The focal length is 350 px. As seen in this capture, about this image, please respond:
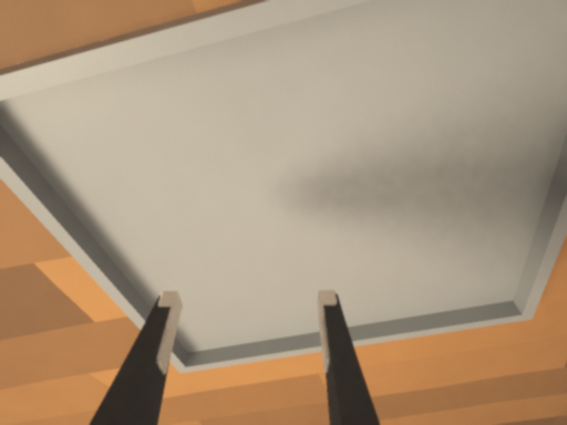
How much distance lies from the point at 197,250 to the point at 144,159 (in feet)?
0.173

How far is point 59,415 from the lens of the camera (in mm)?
292

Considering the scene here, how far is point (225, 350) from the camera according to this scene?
0.735ft

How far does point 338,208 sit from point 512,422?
0.344 meters

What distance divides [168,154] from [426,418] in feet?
1.121

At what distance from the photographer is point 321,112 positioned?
0.126 meters

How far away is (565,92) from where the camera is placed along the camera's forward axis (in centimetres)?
12.4

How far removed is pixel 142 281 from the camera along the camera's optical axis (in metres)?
0.182

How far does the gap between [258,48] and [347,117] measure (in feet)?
0.130

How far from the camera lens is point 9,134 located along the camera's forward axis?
12.7 cm

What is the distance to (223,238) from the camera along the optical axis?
0.164 m

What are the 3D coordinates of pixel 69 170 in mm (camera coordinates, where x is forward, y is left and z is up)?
(137, 85, 16)

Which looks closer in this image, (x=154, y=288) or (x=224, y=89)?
(x=224, y=89)

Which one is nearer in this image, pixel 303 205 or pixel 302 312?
pixel 303 205

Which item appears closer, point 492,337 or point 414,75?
point 414,75

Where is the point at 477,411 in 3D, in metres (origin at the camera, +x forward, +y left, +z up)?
(0.320, -0.179, -0.183)

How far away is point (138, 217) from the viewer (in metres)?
0.154

